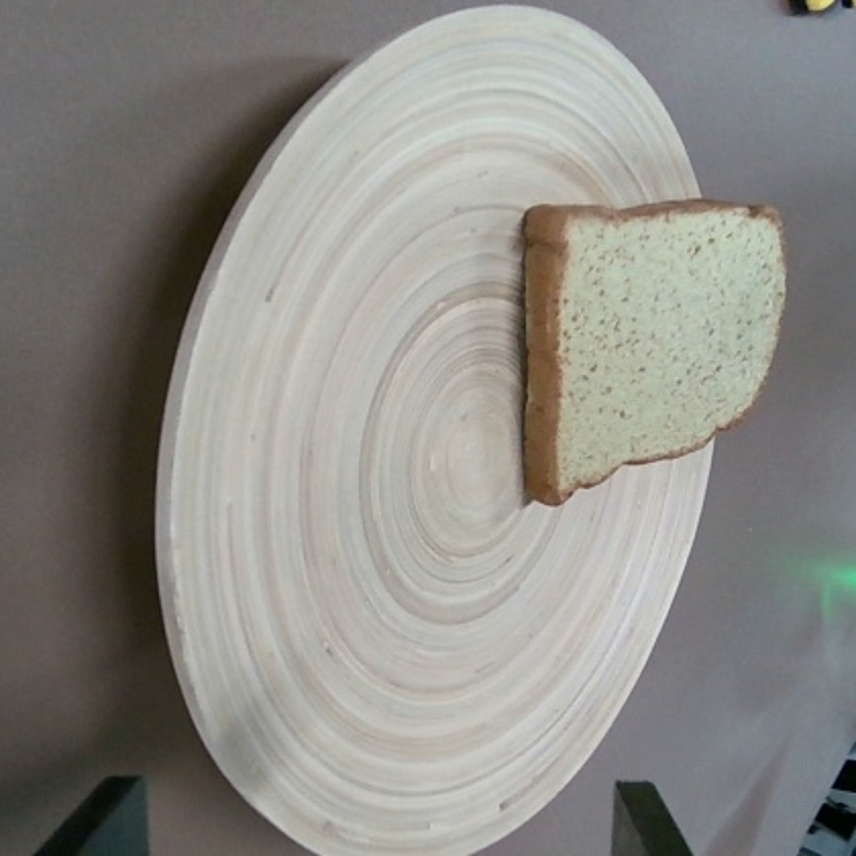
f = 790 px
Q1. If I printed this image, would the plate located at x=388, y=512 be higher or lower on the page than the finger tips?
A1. Higher.

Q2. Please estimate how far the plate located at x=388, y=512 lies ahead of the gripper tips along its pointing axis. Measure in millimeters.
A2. Approximately 110 mm.

